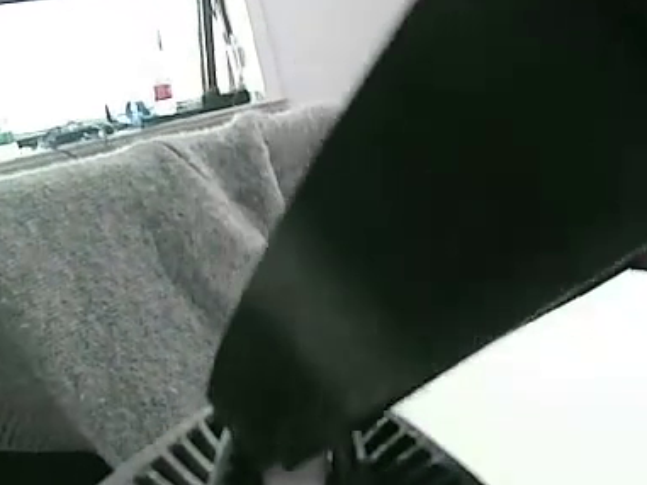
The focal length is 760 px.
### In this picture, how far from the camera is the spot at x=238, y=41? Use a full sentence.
From the viewpoint of this photo, the spot at x=238, y=41 is 126.2 inches away.

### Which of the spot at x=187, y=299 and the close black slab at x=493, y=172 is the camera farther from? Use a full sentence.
Of the spot at x=187, y=299 and the close black slab at x=493, y=172, the one farther from the camera is the spot at x=187, y=299.

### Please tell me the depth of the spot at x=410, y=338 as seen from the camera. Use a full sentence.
The distance between the lens and the spot at x=410, y=338 is 3.1 inches.

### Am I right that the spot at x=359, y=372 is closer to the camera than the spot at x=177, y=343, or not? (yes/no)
Yes.

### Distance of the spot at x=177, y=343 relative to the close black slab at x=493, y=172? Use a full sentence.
The close black slab at x=493, y=172 and the spot at x=177, y=343 sit about 13.7 inches from each other.

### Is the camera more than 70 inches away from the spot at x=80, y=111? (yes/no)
Yes.

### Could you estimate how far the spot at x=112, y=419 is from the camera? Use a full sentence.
From where the picture was taken, the spot at x=112, y=419 is about 15.2 inches away.

